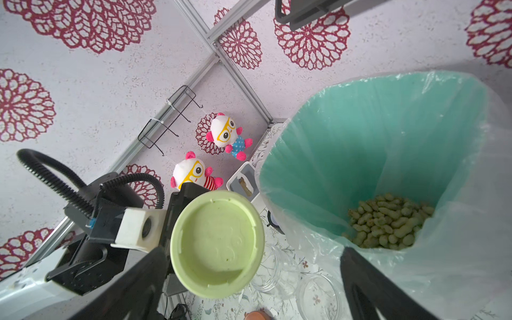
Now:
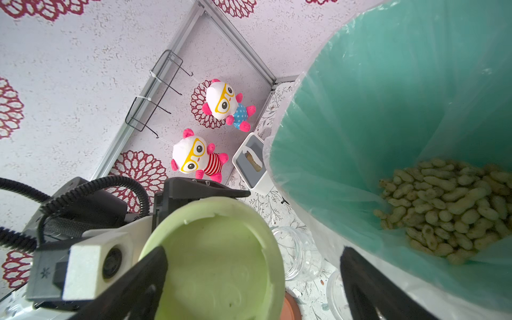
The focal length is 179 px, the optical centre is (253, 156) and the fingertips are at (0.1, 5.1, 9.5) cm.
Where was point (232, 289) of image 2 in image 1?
[229, 250]
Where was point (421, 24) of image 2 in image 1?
[364, 99]
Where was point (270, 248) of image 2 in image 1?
[258, 226]
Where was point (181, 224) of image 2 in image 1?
[207, 202]
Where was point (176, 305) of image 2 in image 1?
[192, 253]
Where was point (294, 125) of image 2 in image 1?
[280, 154]
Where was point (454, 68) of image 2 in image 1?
[388, 129]
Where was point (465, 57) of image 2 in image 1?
[392, 123]
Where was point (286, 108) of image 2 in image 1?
[275, 141]
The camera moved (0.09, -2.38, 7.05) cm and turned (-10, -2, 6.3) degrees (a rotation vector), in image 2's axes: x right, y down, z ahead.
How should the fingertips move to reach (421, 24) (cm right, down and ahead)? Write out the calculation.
In image 1: (364, 99)
Lens distortion: small
With the camera's turn undone = (364, 99) rotated by (10, 2, -6.3) degrees = (373, 46)
Disparity in x = 373 - 421 = -48 px
Pixels from centre = 373 - 253 = 120 px
Depth = (focal length * move right - pixels from centre * move ahead) / disparity = (179 * 0.09 - 120 * 7.05) / (-48) = (16.11 - 846) / (-48) = -829.89 / (-48) = 17.3 cm
Right of the camera ≈ 16.2 cm
Down from the camera ≈ -11.9 cm
Offset = (right, down, depth) - fingertips = (16.2, -11.9, 17.3) - (0.1, 5.1, 9.5) = (16.1, -17.0, 7.8) cm
Between the fingers? no
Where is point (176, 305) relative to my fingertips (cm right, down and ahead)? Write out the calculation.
In image 1: (192, 253)
Lens distortion: small
With the camera's turn undone = (192, 253) rotated by (10, 2, -6.3) degrees = (212, 220)
Disparity in y = 220 - 305 = -85 px
Pixels from centre = 220 - 156 = 64 px
Depth = (focal length * move down - pixels from centre * move ahead) / disparity = (179 * (-2.38) - 64 * 7.05) / (-85) = (-426.02 - 451.2) / (-85) = -877.22 / (-85) = 10.3 cm
Right of the camera ≈ -4.5 cm
Down from the camera ≈ 8.0 cm
Offset = (right, down, depth) - fingertips = (-4.5, 8.0, 10.3) - (0.1, 5.1, 9.5) = (-4.6, 2.9, 0.8) cm
Between the fingers? no
